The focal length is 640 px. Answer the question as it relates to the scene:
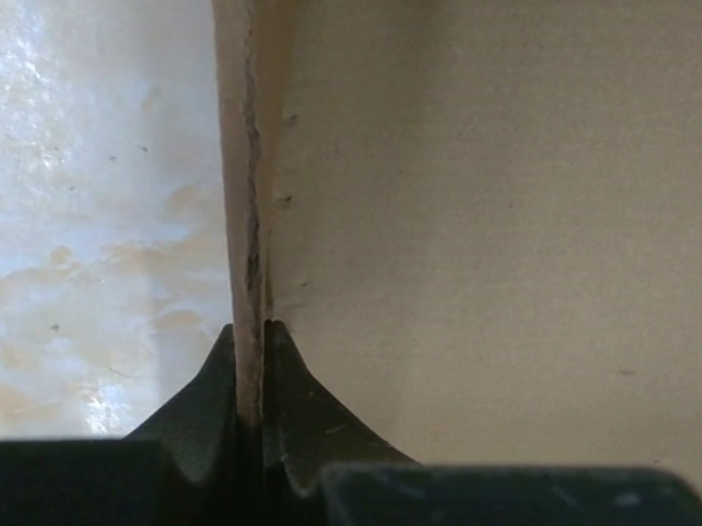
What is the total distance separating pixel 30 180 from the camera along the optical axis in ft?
0.48

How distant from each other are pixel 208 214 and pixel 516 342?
85 mm

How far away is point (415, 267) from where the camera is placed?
0.15m

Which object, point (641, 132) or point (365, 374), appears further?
point (365, 374)

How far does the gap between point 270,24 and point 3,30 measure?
0.191 ft

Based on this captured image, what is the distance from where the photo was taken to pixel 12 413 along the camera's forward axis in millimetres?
192

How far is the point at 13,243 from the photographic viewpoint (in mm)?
155

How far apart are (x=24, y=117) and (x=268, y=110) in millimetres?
58

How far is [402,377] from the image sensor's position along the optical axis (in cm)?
17.3

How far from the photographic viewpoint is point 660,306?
167mm

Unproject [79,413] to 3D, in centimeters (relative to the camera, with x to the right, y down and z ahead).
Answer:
(-8.7, 4.9, 19.3)

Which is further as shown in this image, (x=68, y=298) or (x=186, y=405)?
(x=68, y=298)

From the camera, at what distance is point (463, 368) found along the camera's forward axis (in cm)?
17.3

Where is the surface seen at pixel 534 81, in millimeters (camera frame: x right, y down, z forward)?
(36, -37, 133)

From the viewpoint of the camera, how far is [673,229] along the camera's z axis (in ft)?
0.51

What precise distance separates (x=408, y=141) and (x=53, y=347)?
0.12m

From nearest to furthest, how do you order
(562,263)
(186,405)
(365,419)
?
(186,405) → (562,263) → (365,419)

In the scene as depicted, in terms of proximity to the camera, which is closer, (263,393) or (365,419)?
(263,393)

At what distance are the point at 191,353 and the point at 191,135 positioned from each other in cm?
6.8

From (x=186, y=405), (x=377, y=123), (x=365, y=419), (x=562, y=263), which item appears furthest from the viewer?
(x=365, y=419)

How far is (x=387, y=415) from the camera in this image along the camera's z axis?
180mm

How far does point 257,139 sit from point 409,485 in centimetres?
10.8

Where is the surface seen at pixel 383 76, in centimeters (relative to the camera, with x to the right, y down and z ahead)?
(0.6, -3.7, 12.9)
